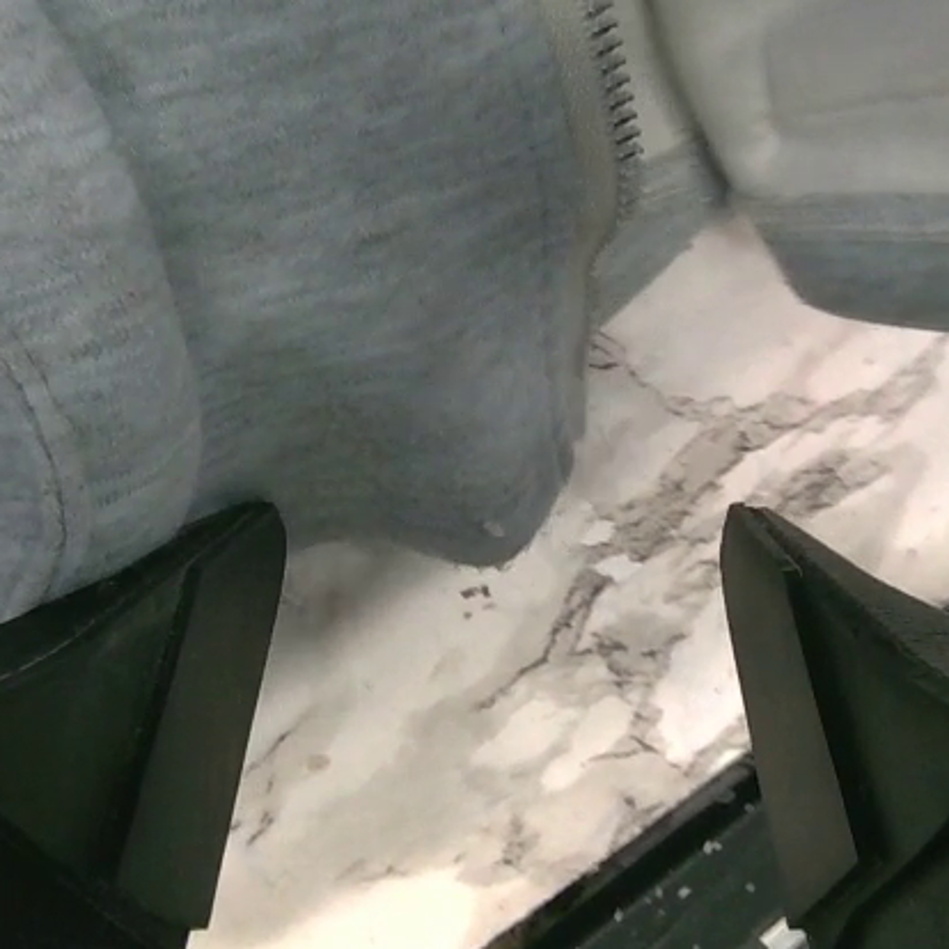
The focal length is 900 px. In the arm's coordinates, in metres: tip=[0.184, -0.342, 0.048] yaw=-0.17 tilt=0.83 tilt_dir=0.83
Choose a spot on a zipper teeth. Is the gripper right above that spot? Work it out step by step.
Zipper teeth: at (622, 122)
Where the gripper would land: (480, 515)
Gap right in the image ~ 0.025 m
Gap up in the image ~ 0.066 m
Image right, in the arm's axes = (cos(yaw), sin(yaw)) = (cos(-0.17), sin(-0.17)) = (0.986, -0.169)
Image up, in the arm's axes = (-sin(yaw), cos(yaw)) = (0.169, 0.986)
Move = gap right * image right + gap up * image up = 0.025 * (0.986, -0.169) + 0.066 * (0.169, 0.986) = (0.036, 0.061) m
Goal = tip + move = (0.184, -0.342) + (0.036, 0.061) = (0.220, -0.281) m
Distance to move = sqrt(0.036**2 + 0.061**2) = 0.071 m
Lined up (within 0.02 m)? 0.071 >= 0.02, so no
